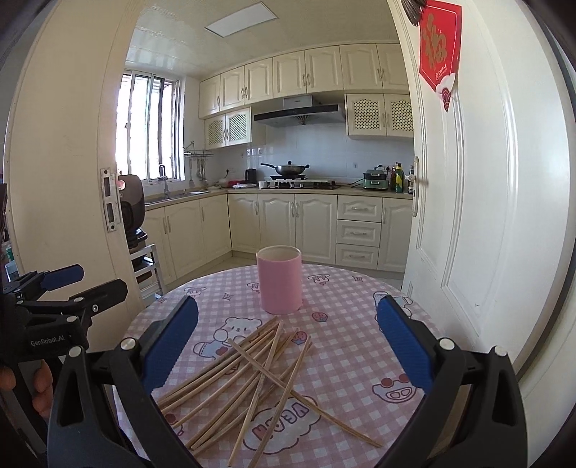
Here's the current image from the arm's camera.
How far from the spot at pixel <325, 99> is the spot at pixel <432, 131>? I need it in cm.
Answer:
174.5
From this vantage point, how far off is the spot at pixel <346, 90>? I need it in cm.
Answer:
174.1
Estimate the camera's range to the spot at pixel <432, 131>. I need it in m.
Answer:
0.579
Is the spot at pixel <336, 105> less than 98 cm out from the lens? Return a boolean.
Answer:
False
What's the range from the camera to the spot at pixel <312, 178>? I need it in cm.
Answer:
246.3
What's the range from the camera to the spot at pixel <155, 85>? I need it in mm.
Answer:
1827
